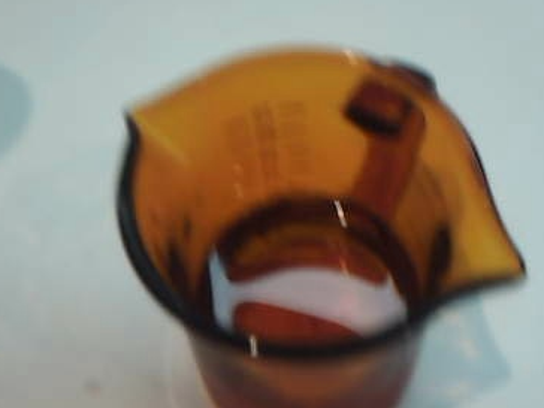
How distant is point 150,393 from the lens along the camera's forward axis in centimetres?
15.5

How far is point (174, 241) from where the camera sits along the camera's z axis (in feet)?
0.40

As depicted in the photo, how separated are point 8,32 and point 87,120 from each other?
4.9cm

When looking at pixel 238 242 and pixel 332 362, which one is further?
pixel 238 242

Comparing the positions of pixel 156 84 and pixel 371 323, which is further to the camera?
pixel 156 84

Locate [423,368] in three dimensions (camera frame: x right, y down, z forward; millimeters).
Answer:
(35, 38, 156)

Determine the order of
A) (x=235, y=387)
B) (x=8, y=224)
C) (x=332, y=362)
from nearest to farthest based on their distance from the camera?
1. (x=332, y=362)
2. (x=235, y=387)
3. (x=8, y=224)

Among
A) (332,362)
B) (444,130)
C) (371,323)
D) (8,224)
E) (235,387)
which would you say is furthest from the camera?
(8,224)

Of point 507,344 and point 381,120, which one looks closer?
point 381,120

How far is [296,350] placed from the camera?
94 mm

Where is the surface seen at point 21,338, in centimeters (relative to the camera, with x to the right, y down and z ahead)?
(-5.7, 3.1, 16.4)

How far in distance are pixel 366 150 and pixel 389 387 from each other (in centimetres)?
5.2

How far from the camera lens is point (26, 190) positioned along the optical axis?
0.19 m

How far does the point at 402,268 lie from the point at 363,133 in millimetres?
37

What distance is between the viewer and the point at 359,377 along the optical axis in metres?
0.13

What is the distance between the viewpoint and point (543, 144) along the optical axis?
190 millimetres

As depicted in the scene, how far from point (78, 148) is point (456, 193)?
0.12 metres

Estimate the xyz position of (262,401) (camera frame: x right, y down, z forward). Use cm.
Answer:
(-0.2, 3.8, 13.4)

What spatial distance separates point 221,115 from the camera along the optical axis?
126 mm

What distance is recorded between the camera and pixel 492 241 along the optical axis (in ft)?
0.34

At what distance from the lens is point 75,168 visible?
0.19m
